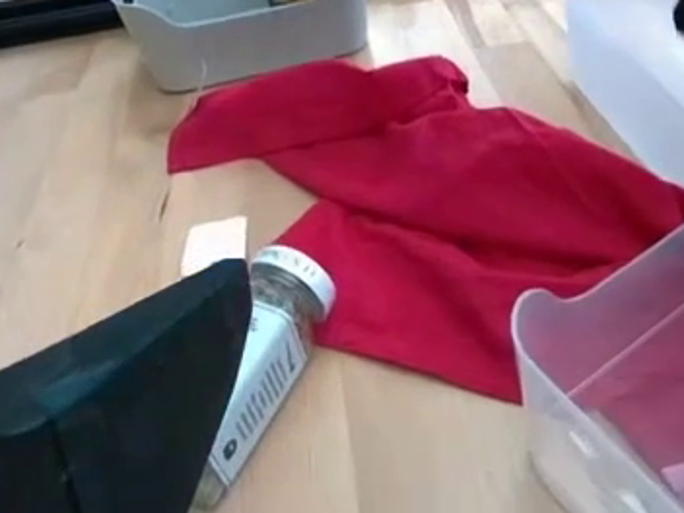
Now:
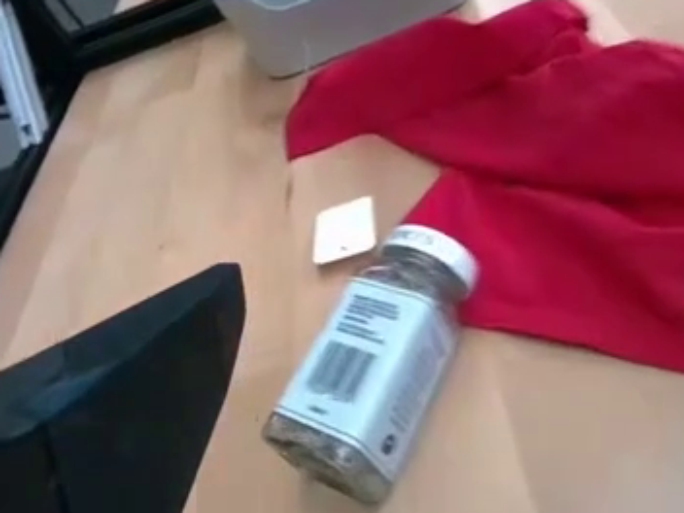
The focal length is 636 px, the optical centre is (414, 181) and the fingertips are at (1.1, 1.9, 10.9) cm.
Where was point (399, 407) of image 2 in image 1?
[246, 414]
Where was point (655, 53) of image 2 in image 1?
[517, 120]
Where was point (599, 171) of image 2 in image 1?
[456, 217]
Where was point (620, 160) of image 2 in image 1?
[475, 209]
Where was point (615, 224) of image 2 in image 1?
[463, 265]
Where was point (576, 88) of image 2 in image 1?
[446, 142]
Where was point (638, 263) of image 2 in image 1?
[478, 301]
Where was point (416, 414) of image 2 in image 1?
[261, 423]
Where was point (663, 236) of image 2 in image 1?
[501, 279]
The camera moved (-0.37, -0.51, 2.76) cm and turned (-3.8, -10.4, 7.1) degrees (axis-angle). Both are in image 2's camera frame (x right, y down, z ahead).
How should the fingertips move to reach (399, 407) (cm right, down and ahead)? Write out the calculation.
Match in image 1: (246, 414)
Lens distortion: small
Without the rotation = (246, 414) rotated by (3.8, 10.4, -7.1) degrees = (393, 373)
Parallax in y = 373 - 407 = -34 px
Pixels from centre = 373 - 181 = 192 px
Depth = (focal length · move down - pixels from centre · move ahead) / parallax = (636 · (-0.51) - 192 · 2.76) / (-34) = (-324.36 - 529.92) / (-34) = -854.28 / (-34) = 25.1 cm
Right of the camera = (x - centre x) · depth / focal length = (399 - 414) · 25.1 / 636 = -0.6 cm
Down from the camera = (y - centre y) · depth / focal length = (407 - 181) · 25.1 / 636 = 8.9 cm
From the fingertips = (right, down, depth) - fingertips = (-0.6, 8.9, 25.1) - (1.1, 1.9, 10.9) = (-1.7, 7.0, 14.2) cm
Between the fingers? no
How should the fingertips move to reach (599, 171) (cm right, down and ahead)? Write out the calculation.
Match in image 1: (456, 217)
Lens distortion: small
Without the rotation = (456, 217) rotated by (3.8, 10.4, -7.1) degrees = (576, 162)
Parallax in x = 576 - 599 = -23 px
Pixels from centre = 576 - 414 = 162 px
Depth = (focal length · move right - pixels from centre · move ahead) / parallax = (636 · (-0.37) - 162 · 2.76) / (-23) = (-235.32 - 447.12) / (-23) = -682.44 / (-23) = 29.7 cm
Right of the camera = (x - centre x) · depth / focal length = (599 - 414) · 29.7 / 636 = 8.6 cm
Down from the camera = (y - centre y) · depth / focal length = (171 - 181) · 29.7 / 636 = -0.5 cm
From the fingertips = (right, down, depth) - fingertips = (8.6, -0.5, 29.7) - (1.1, 1.9, 10.9) = (7.5, -2.4, 18.8) cm
Between the fingers? no
